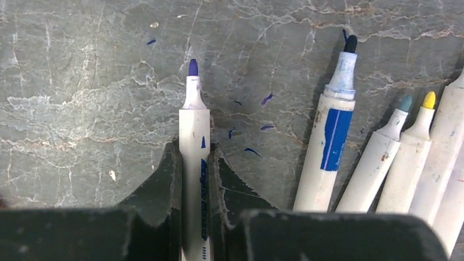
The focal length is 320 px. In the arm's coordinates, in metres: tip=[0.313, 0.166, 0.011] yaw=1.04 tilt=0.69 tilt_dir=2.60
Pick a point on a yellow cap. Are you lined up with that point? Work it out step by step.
Yellow cap: at (429, 98)
Going straight down, the gripper lands at: (198, 149)
Gap right in the picture ≈ 0.103 m
Gap up in the picture ≈ 0.024 m
Picture right, in the arm's axes = (cos(yaw), sin(yaw)) = (cos(1.04), sin(1.04)) = (0.506, 0.862)
Picture up, in the arm's axes = (-sin(yaw), cos(yaw)) = (-0.862, 0.506)
Move = gap right × picture right + gap up × picture up = 0.103 × (0.506, 0.862) + 0.024 × (-0.862, 0.506) = (0.031, 0.101) m
Goal = tip + move = (0.313, 0.166) + (0.031, 0.101) = (0.344, 0.267) m
Length of the move = √(0.031² + 0.101²) = 0.106 m
Lined up (within 0.02 m)? 0.106 ≥ 0.02, so no
